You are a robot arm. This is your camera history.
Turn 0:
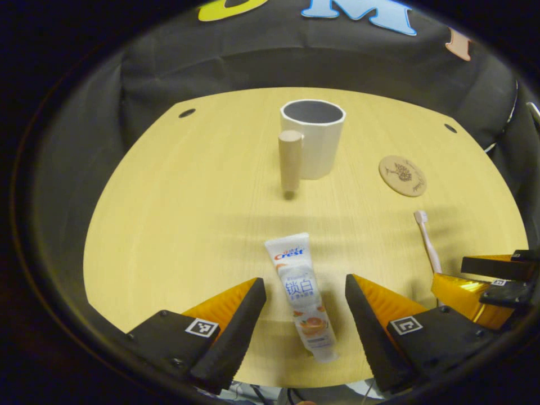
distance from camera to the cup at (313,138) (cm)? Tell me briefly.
Maybe 19.6 cm.
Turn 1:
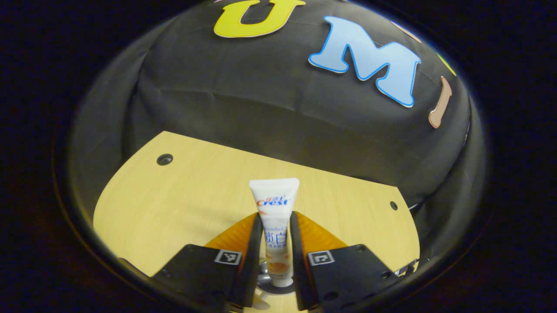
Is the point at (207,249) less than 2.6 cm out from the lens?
No.
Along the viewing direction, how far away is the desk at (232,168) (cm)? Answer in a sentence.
The camera is 40.6 cm from the desk at (232,168).
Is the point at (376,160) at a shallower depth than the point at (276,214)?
No.
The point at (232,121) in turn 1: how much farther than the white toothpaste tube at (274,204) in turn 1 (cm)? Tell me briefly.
by 34.9 cm
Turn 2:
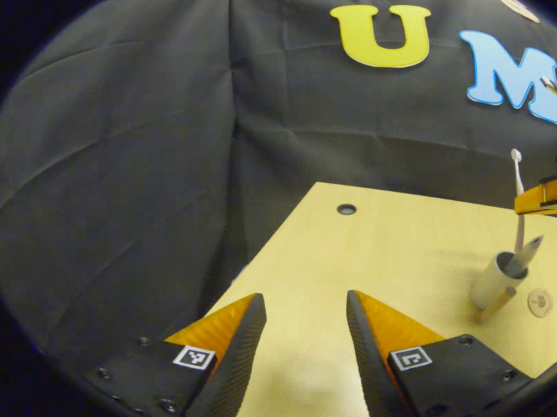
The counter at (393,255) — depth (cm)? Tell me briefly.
Approximately 42.2 cm.
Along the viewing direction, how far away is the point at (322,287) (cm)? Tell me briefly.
Estimated at 38.2 cm.
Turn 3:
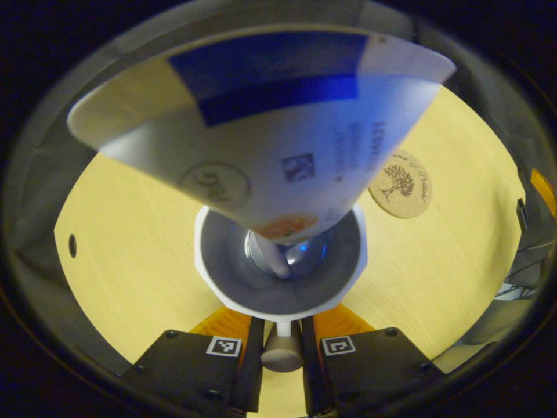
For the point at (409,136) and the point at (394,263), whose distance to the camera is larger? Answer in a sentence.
My answer is the point at (409,136).
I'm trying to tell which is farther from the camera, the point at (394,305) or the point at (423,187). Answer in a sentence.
The point at (423,187) is more distant.
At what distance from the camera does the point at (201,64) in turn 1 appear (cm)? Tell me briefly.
Somewhere near 34.5 cm.
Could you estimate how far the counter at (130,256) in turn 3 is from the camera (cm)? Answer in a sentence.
That's 20.4 cm.
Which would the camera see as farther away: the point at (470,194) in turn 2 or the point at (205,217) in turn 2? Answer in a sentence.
The point at (205,217) in turn 2 is the more distant one.
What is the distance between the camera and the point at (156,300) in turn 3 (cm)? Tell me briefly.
18.4 cm from the camera.
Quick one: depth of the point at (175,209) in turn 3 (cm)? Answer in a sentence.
Its depth is about 21.2 cm.
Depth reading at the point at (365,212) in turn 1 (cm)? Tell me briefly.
Somewhere near 38.2 cm.
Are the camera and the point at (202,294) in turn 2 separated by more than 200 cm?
No.
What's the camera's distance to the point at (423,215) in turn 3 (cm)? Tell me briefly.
17.7 cm.
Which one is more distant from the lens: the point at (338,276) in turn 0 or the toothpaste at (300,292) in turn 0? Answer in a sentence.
I think the point at (338,276) in turn 0.
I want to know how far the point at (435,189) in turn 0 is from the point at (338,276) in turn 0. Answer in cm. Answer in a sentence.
My estimate is 26.0 cm.
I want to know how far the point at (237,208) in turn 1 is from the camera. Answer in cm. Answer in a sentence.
I'd say 29.9 cm.
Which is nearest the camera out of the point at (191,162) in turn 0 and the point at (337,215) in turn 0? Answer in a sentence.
The point at (337,215) in turn 0 sits closer.
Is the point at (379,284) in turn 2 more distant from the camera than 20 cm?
Yes.
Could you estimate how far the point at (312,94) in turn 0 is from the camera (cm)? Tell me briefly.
About 46.9 cm from the camera.
